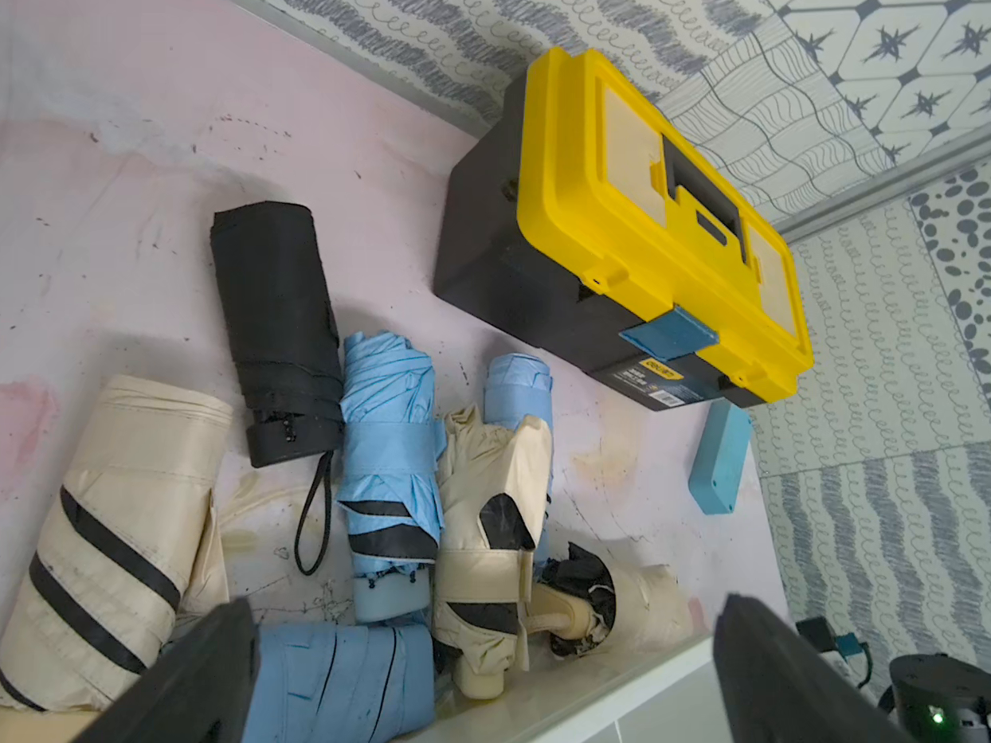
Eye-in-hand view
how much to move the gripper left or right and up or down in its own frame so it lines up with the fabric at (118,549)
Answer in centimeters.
left 16.7 / down 10.6
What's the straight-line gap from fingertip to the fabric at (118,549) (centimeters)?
22.8
